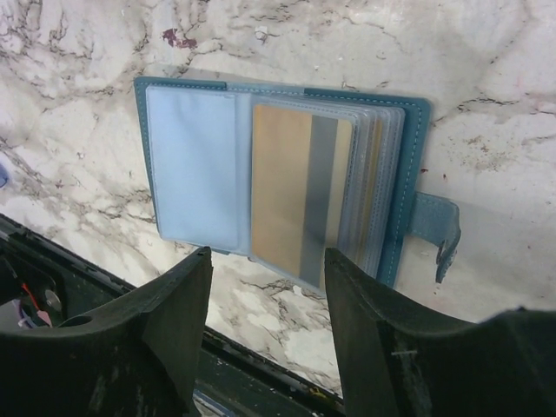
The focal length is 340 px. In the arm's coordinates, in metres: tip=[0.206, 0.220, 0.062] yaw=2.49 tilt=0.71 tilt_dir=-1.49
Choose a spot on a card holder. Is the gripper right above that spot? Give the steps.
Card holder: at (273, 174)
Going straight down, the gripper lands at: (296, 232)
Offset right in the picture ~ -0.014 m
Offset up in the picture ~ 0.028 m
Picture right, in the arm's axes = (cos(yaw), sin(yaw)) = (cos(2.49), sin(2.49)) = (-0.795, 0.606)
Picture up, in the arm's axes = (-sin(yaw), cos(yaw)) = (-0.606, -0.795)
Move = offset right * picture right + offset up * picture up = -0.014 * (-0.795, 0.606) + 0.028 * (-0.606, -0.795) = (-0.006, -0.031) m
Target = tip + move = (0.206, 0.220) + (-0.006, -0.031) = (0.200, 0.189) m
Distance to move = sqrt((-0.006)**2 + (-0.031)**2) = 0.032 m
Lined up (within 0.02 m)? 0.032 >= 0.02, so no
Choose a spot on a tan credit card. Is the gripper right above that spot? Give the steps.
Tan credit card: at (301, 148)
Going straight down, the gripper lands at: (296, 232)
Offset right in the picture ~ 0.003 m
Offset up in the picture ~ 0.042 m
Picture right, in the arm's axes = (cos(yaw), sin(yaw)) = (cos(2.49), sin(2.49)) = (-0.795, 0.606)
Picture up, in the arm's axes = (-sin(yaw), cos(yaw)) = (-0.606, -0.795)
Move = offset right * picture right + offset up * picture up = 0.003 * (-0.795, 0.606) + 0.042 * (-0.606, -0.795) = (-0.028, -0.032) m
Target = tip + move = (0.206, 0.220) + (-0.028, -0.032) = (0.178, 0.188) m
Distance to move = sqrt((-0.028)**2 + (-0.032)**2) = 0.043 m
Lined up (within 0.02 m)? 0.043 >= 0.02, so no
